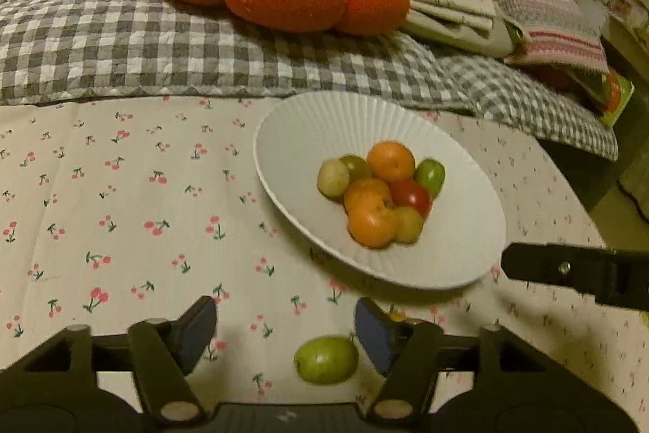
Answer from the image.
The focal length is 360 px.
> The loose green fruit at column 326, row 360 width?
3.6 cm
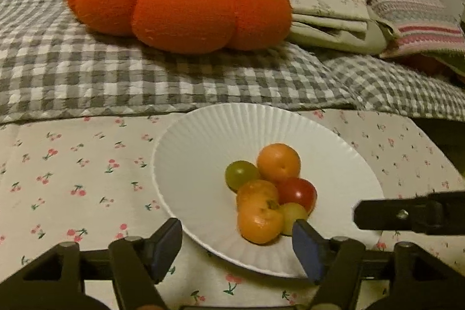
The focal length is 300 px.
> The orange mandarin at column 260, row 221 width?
3.5 cm
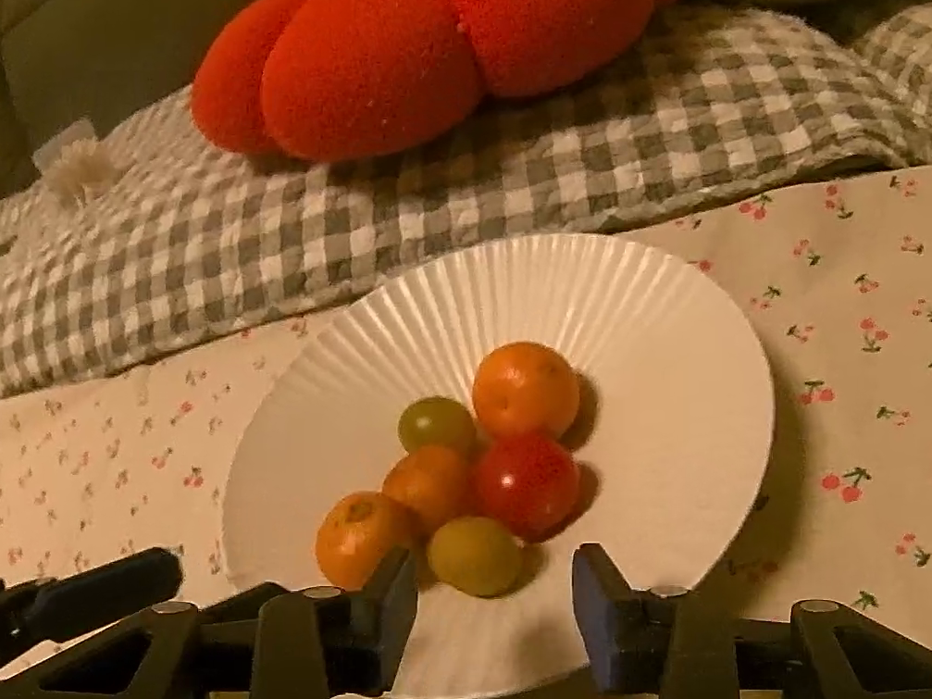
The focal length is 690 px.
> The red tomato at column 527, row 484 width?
3.9 cm
